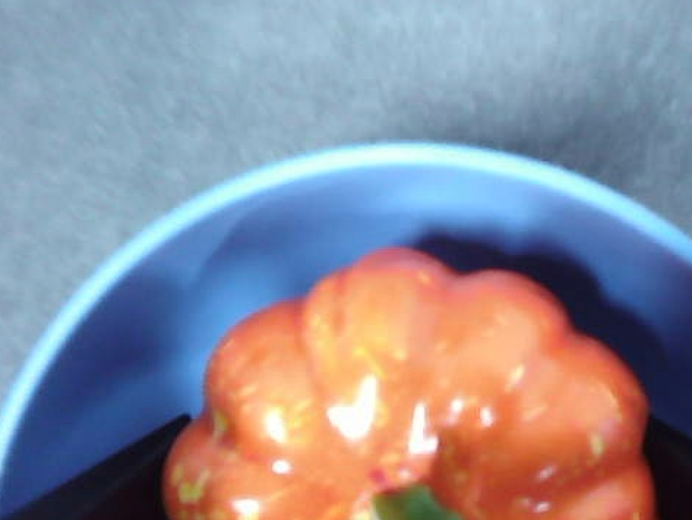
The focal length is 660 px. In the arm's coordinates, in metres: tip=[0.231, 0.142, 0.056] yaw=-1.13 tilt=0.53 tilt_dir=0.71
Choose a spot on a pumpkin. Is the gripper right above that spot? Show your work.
Pumpkin: at (413, 440)
Spot straight below the gripper: (416, 434)
Error right in the image ≈ 0.004 m
Error up in the image ≈ 0.002 m
Image right, in the arm's axes = (cos(yaw), sin(yaw)) = (cos(-1.13), sin(-1.13)) = (0.427, -0.904)
Image up, in the arm's axes = (-sin(yaw), cos(yaw)) = (0.904, 0.427)
Move = error right × image right + error up × image up = 0.004 × (0.427, -0.904) + 0.002 × (0.904, 0.427) = (0.004, -0.003) m
Target = tip + move = (0.231, 0.142) + (0.004, -0.003) = (0.235, 0.139) m
Distance to move = √(0.004² + (-0.003)²) = 0.005 m
Lined up (within 0.02 m)? 0.005 < 0.02, so yes
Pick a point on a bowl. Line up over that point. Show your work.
Bowl: at (107, 353)
Spot straight below the gripper: (416, 434)
Error right in the image ≈ -0.051 m
Error up in the image ≈ 0.013 m
Image right, in the arm's axes = (cos(yaw), sin(yaw)) = (cos(-1.13), sin(-1.13)) = (0.427, -0.904)
Image up, in the arm's axes = (-sin(yaw), cos(yaw)) = (0.904, 0.427)
Move = error right × image right + error up × image up = -0.051 × (0.427, -0.904) + 0.013 × (0.904, 0.427) = (-0.010, 0.052) m
Target = tip + move = (0.231, 0.142) + (-0.010, 0.052) = (0.221, 0.194) m
Distance to move = √((-0.010)² + 0.052²) = 0.053 m
Lined up already (within 0.02 m)? 0.053 ≥ 0.02, so no
